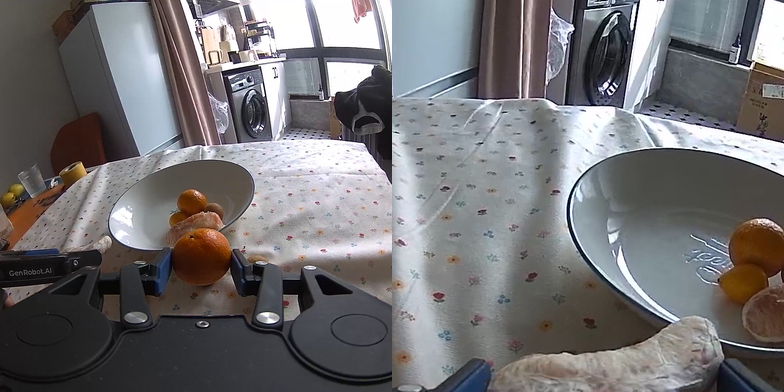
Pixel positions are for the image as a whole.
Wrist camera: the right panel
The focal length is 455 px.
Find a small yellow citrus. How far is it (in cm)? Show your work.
Pixel: (741, 282)
Opposite edges: (725, 294), (761, 268)
Size in the image = √((761 - 725)² + (294 - 268)²) = 44 px
Real size ≈ 2.6 cm
Depth = focal length · real size / size in the image = 455 · 2.6 / 44 = 26.9 cm
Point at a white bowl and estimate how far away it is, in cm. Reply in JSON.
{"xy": [642, 212], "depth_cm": 31.1}
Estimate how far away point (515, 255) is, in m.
0.277
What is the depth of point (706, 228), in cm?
31.7
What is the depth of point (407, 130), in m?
0.402
